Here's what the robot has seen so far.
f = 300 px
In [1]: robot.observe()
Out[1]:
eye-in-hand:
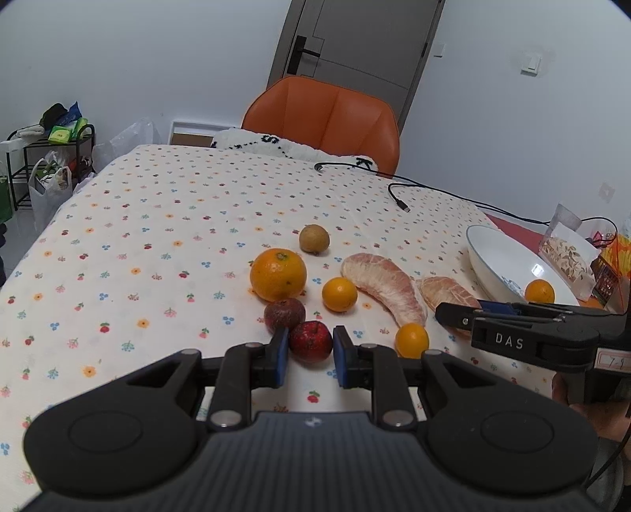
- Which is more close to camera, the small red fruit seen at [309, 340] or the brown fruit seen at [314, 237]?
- The small red fruit is the nearer one.
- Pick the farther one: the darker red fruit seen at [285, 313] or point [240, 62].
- Point [240, 62], it's more distant.
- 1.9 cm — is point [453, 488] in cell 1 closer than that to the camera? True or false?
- false
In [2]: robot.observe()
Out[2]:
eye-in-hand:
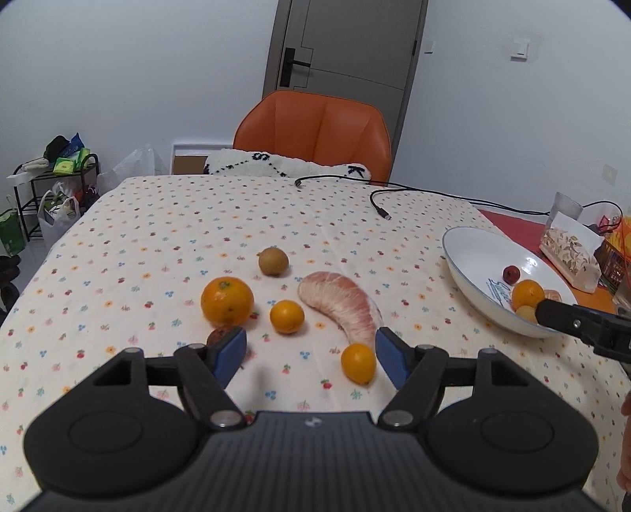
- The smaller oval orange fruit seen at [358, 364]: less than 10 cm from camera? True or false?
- false
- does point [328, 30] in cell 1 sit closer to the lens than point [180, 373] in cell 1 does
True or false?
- false
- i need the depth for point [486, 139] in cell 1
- Roughly 107.3 cm.
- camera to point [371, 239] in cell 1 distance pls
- 32.1 cm or so.
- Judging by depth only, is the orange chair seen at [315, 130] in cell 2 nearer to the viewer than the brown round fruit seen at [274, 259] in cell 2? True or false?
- false
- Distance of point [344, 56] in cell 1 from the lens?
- 136.2 cm, roughly.
